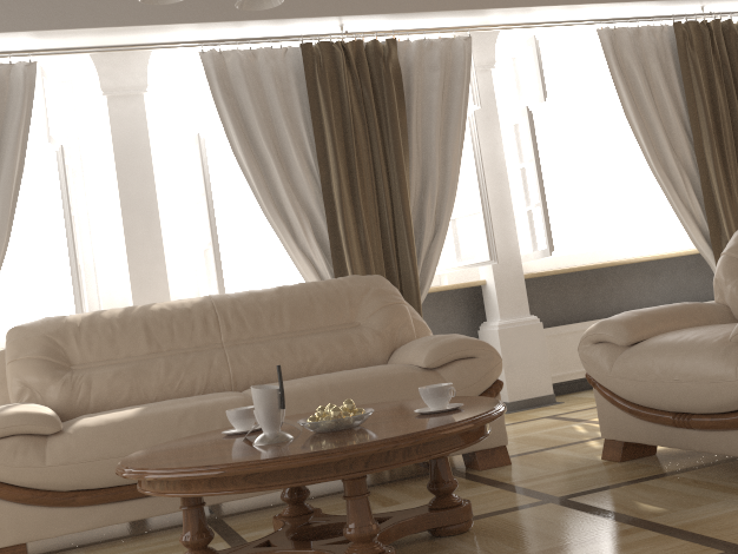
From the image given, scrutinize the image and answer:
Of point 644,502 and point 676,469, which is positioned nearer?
point 644,502

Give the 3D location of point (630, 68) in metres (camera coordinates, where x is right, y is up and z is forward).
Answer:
(1.60, 1.27, 6.29)

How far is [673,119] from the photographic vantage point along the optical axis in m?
6.33

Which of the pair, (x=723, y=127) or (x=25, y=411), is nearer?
(x=25, y=411)

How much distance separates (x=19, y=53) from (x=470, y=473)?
9.81 ft

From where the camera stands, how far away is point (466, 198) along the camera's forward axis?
667 centimetres

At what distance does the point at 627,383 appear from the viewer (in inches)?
151

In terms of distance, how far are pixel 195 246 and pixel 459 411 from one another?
3.48 metres

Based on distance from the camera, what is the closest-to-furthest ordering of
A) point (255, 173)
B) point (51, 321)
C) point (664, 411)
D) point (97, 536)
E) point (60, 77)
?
point (664, 411)
point (97, 536)
point (51, 321)
point (255, 173)
point (60, 77)

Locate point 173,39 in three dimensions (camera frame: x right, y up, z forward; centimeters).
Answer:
(-104, 127, 556)

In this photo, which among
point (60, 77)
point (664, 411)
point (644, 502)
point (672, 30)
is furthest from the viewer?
point (672, 30)

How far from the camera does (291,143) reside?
220 inches

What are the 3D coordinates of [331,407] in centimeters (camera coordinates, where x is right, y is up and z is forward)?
(-11, -37, 301)

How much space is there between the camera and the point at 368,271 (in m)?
5.55

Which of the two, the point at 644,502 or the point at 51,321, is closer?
the point at 644,502

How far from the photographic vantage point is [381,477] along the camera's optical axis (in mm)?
4548

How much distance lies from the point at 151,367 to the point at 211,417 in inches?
23.7

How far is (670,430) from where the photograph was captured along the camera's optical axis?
3.70 metres

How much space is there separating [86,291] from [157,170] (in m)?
0.80

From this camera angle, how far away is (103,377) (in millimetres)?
4407

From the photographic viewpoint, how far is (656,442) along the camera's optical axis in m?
3.80

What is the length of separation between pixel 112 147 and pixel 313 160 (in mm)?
1095

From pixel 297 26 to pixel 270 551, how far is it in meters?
3.38
